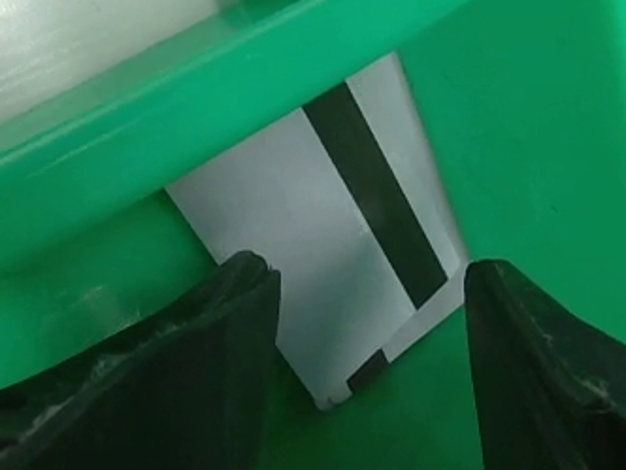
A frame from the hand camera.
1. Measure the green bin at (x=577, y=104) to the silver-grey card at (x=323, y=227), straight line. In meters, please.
0.069
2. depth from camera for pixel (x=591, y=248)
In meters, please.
0.158
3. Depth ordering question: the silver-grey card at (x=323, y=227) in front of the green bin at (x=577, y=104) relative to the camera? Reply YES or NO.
NO
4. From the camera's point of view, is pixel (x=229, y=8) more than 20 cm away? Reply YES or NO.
NO
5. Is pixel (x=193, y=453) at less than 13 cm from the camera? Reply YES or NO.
YES
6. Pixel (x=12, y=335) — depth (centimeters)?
15.9
